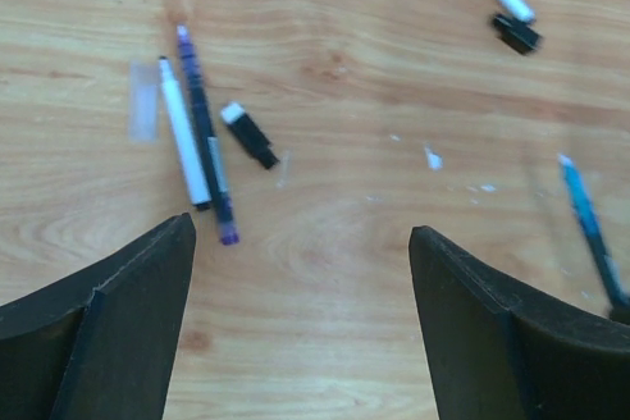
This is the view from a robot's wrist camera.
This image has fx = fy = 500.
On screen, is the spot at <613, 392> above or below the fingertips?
below
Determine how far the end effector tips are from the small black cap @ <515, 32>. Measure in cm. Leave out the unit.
23.6
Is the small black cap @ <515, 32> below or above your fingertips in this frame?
above
